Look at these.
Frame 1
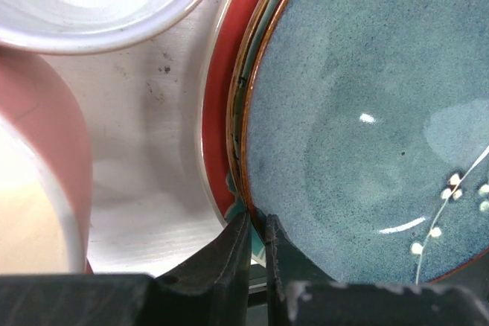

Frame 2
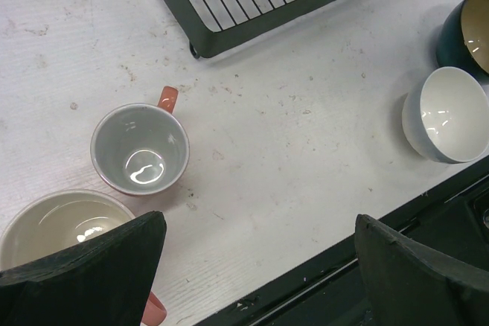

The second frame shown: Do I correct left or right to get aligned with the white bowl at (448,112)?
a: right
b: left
a
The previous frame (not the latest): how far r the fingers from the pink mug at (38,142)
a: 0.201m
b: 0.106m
b
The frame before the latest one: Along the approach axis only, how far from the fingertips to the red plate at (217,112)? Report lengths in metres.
0.023m
